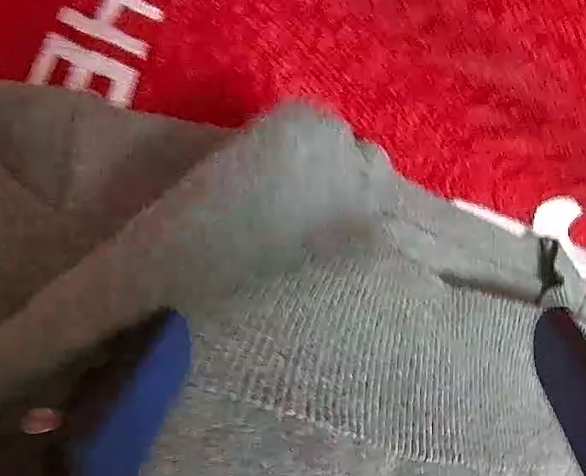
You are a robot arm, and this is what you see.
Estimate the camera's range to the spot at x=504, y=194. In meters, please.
About 0.25 meters.
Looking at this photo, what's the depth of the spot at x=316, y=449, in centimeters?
About 14 centimeters.
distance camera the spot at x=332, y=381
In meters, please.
About 0.15 meters.
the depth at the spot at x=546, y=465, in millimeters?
About 178 millimeters.
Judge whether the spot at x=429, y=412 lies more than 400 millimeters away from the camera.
No.
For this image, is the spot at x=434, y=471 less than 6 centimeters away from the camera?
No.
